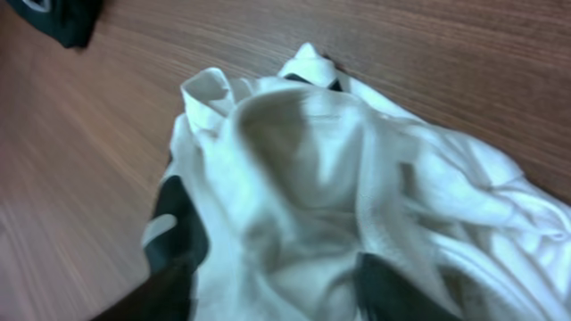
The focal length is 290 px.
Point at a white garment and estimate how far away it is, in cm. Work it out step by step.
Position in the image: (326, 178)
Edge pixels: (183, 182), (527, 182)
Apparent span = 527 - 183 = 344 px
Real span: about 16.0 cm
Distance from the camera = focal length * real span / apparent span = 290 * 16.0 / 344 = 13.5 cm
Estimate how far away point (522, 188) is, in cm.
13.0
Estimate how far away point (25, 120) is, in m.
0.45
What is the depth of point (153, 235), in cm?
13.0
